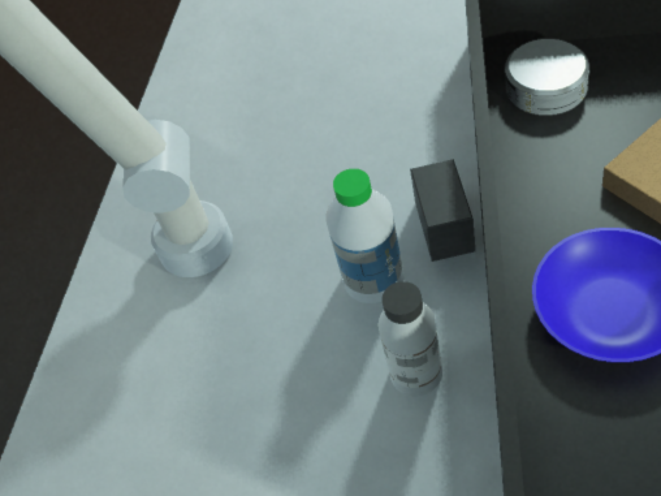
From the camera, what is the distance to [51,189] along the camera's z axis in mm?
2159

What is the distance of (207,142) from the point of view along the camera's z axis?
3.199ft

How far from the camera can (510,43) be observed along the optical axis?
3.224 feet

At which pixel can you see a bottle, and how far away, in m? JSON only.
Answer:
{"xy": [363, 237], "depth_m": 0.740}

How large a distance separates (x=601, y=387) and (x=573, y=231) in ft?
0.536

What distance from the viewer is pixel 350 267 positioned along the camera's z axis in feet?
2.546

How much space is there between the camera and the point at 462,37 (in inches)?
39.79

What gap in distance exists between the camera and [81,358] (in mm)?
833

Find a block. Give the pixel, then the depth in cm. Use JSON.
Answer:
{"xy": [443, 210], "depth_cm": 79.8}

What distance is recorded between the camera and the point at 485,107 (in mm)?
770

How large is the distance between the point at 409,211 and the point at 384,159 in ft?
0.246

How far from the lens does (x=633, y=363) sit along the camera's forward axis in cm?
72.7

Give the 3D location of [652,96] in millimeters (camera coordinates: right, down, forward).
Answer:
(330, -155, 903)

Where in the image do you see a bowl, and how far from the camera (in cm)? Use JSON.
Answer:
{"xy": [614, 294], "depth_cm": 76.5}

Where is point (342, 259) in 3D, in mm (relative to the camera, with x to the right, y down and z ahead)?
(11, 10, 774)
